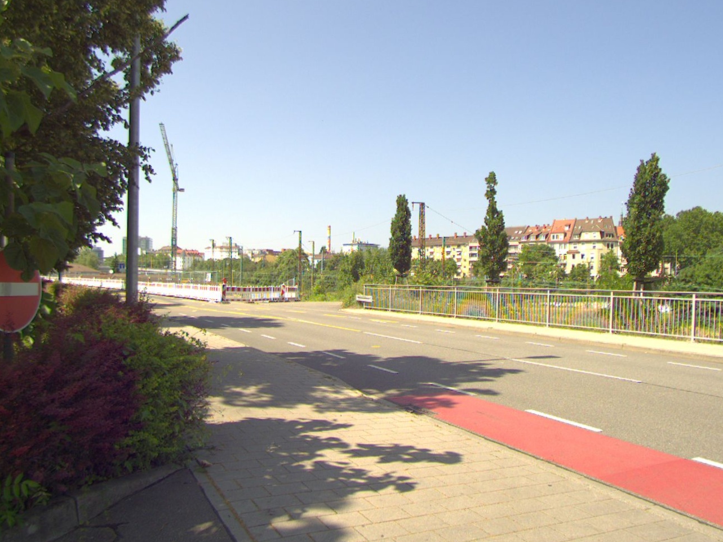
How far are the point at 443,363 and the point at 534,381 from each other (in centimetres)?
206

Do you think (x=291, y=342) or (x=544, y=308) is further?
(x=544, y=308)

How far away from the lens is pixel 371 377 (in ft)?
28.5

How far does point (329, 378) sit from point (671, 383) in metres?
5.18

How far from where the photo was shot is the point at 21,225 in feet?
11.9

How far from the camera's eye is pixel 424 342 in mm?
13536

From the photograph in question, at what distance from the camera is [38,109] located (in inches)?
124

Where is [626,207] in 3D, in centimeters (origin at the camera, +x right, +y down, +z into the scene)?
(871, -200, 1897)

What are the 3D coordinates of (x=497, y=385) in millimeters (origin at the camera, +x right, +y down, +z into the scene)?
(2037, 1651, 8434)

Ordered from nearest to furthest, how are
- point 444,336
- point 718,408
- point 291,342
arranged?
point 718,408, point 291,342, point 444,336

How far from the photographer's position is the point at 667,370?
33.1 ft

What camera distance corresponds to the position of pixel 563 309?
809 inches

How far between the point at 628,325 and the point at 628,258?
298 centimetres

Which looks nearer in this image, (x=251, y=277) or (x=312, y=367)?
(x=312, y=367)

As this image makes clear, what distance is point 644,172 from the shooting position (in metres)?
18.6

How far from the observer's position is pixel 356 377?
873 centimetres

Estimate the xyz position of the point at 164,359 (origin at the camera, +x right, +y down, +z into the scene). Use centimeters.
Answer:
(-138, 59, 378)

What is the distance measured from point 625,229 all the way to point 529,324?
442 centimetres

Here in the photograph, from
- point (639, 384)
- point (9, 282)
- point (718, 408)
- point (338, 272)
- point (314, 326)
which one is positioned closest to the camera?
point (9, 282)

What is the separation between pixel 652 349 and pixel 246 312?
1460 centimetres

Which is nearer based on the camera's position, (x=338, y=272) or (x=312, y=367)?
(x=312, y=367)

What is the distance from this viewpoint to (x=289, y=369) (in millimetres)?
8389

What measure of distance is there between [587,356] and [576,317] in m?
8.19
